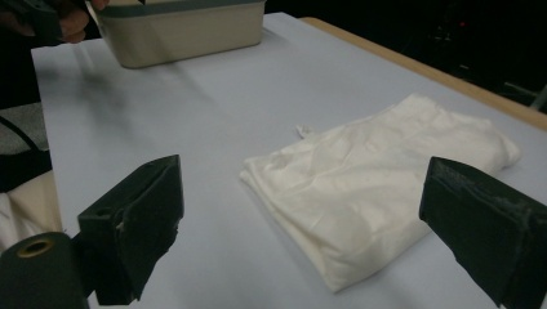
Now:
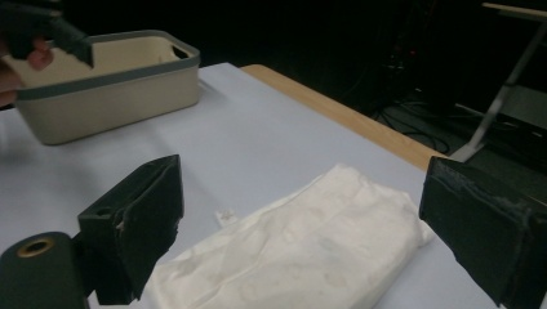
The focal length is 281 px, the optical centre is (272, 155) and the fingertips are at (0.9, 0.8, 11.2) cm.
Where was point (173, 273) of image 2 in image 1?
[268, 165]
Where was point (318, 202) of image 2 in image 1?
[396, 124]
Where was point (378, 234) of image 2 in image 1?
[463, 149]
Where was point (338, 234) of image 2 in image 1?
[421, 148]
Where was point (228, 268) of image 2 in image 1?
[318, 166]
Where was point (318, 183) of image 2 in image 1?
[394, 109]
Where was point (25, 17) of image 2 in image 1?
out of view
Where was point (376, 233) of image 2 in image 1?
[460, 148]
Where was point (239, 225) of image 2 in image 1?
[321, 137]
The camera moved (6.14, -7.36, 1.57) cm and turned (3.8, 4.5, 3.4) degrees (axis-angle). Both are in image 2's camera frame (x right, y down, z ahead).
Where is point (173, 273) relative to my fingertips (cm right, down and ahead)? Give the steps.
In image 1: (268, 165)
Lens distortion: small
With the camera's turn undone = (268, 165) rotated by (-3.8, -4.5, -3.4) degrees = (247, 185)
Shift in y = 185 - 273 = -88 px
Pixels from centre = 185 - 155 = 30 px
Depth = (focal length * move down - pixels from centre * move ahead) / shift = (281 * (-7.36) - 30 * 1.57) / (-88) = (-2068.16 - 47.1) / (-88) = -2115.26 / (-88) = 24.0 cm
Right of the camera ≈ -8.5 cm
Down from the camera ≈ 10.3 cm
From the fingertips = (right, down, depth) - fingertips = (-8.5, 10.3, 24.0) - (0.9, 0.8, 11.2) = (-9.4, 9.5, 12.8) cm
Between the fingers? no
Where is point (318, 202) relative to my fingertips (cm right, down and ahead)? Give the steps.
In image 1: (396, 124)
Lens distortion: small
With the camera's turn undone = (396, 124) rotated by (-3.8, -4.5, -3.4) degrees = (368, 137)
Shift in y = 137 - 202 = -65 px
Pixels from centre = 137 - 155 = -18 px
Depth = (focal length * move down - pixels from centre * move ahead) / shift = (281 * (-7.36) - (-18) * 1.57) / (-65) = (-2068.16 - (-28.26)) / (-65) = -2039.9 / (-65) = 31.4 cm
Right of the camera = (x - centre x) * depth / focal length = (318 - 272) * 31.4 / 281 = 5.1 cm
Down from the camera = (y - centre y) * depth / focal length = (202 - 155) * 31.4 / 281 = 5.3 cm
From the fingertips = (right, down, depth) - fingertips = (5.1, 5.3, 31.4) - (0.9, 0.8, 11.2) = (4.2, 4.5, 20.2) cm
Between the fingers? no
